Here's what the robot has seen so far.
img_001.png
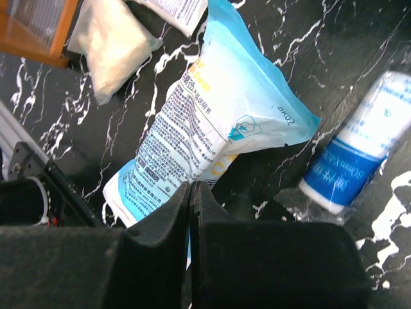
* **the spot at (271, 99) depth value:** 116 mm.
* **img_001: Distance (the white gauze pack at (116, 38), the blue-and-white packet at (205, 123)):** 169 mm.
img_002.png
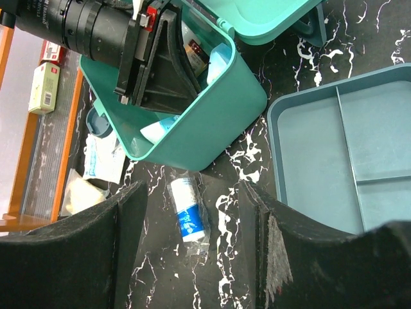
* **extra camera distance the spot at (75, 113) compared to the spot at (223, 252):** 207 mm.
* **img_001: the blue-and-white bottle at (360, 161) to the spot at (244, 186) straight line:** 87 mm.
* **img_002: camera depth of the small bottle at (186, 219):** 330 mm.
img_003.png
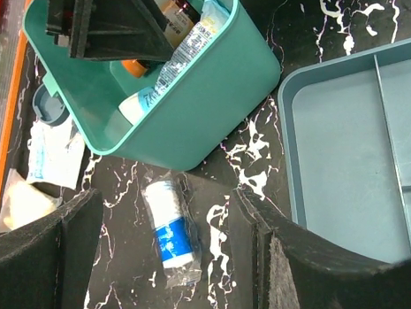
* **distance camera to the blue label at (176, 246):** 327 mm.
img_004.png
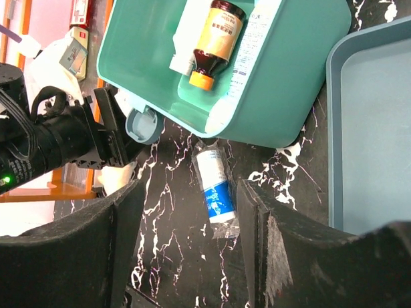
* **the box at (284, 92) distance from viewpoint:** 197 mm.
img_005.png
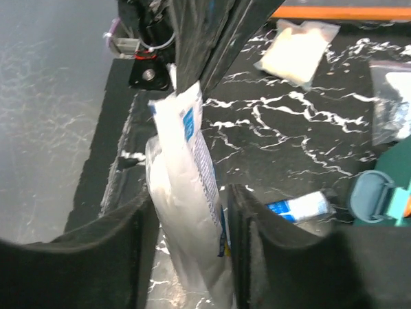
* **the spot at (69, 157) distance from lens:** 436 mm.
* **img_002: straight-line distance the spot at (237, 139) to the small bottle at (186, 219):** 126 mm.
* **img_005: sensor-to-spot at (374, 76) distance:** 395 mm.
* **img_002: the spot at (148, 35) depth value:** 225 mm.
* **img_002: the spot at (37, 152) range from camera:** 602 mm.
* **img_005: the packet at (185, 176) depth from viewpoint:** 100 mm.
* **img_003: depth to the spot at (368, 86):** 297 mm.
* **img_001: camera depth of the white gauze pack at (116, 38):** 237 mm.
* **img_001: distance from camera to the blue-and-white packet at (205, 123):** 126 mm.
